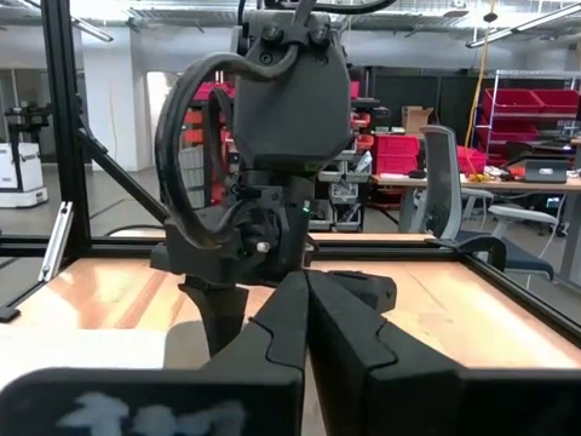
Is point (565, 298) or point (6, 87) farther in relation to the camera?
point (6, 87)

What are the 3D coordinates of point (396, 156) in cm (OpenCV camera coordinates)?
(62.9, -36.6, 234.8)

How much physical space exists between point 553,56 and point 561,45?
15.5 centimetres

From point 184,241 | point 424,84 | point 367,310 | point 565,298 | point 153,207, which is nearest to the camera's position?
point 367,310

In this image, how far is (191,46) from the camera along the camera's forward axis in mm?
4749

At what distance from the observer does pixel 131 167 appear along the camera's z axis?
15.826 ft

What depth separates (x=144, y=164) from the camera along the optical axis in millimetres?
4857

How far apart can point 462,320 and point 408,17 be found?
479.2cm

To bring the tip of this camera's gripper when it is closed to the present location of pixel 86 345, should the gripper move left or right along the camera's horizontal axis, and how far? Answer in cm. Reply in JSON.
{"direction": "left", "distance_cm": 23.1}

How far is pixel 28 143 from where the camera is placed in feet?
11.468

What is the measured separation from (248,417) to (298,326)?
3.7 centimetres

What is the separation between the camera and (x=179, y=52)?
15.551 ft

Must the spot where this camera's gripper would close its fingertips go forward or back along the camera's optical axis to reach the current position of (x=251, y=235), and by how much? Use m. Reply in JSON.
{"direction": "forward", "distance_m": 0.132}

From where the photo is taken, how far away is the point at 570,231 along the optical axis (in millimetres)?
2919

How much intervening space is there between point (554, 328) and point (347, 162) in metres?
1.764

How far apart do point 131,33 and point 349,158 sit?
151.77 inches

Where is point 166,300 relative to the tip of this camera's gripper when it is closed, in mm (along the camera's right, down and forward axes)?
(-181, 100, 430)

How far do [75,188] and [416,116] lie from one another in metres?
3.490

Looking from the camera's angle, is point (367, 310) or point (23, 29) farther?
point (23, 29)

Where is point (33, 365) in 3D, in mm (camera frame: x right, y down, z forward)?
(-264, 151, 376)

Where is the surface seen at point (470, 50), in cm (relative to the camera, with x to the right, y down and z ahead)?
(212.9, -199.3, 468.8)

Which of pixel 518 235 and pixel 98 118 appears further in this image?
pixel 98 118

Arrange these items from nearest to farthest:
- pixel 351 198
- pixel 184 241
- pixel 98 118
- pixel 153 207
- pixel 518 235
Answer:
pixel 184 241, pixel 153 207, pixel 351 198, pixel 518 235, pixel 98 118

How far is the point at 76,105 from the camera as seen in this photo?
0.626 metres

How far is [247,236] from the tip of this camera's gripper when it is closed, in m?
0.134

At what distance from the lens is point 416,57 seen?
4626mm

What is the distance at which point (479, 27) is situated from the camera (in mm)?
4646
